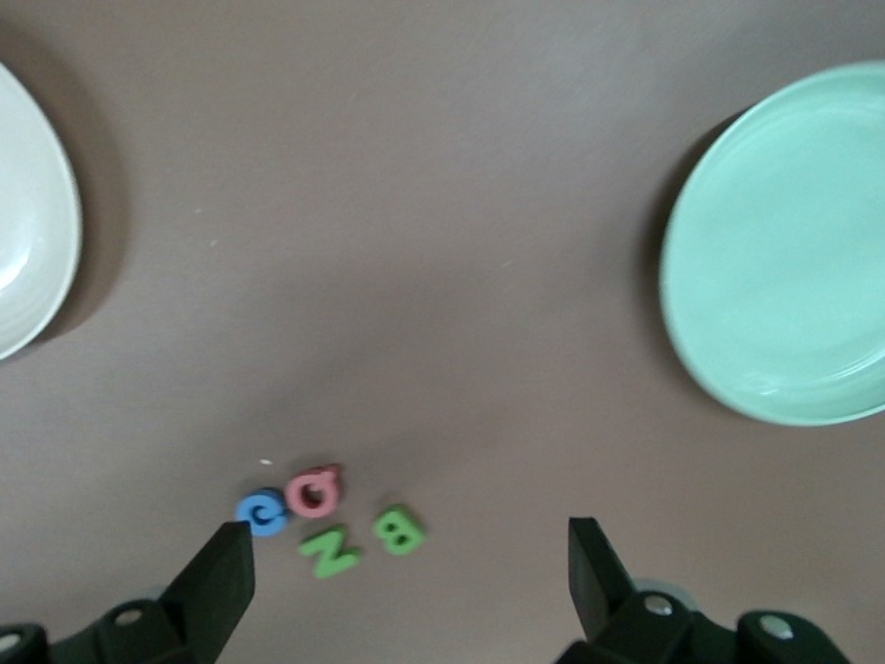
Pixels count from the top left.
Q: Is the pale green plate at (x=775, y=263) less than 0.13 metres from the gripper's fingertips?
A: No
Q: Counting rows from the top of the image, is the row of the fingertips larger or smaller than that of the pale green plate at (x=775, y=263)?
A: Larger
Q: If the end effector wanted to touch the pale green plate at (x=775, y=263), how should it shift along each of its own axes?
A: Right by 0.207 metres, up by 0.084 metres, forward by 0.159 metres
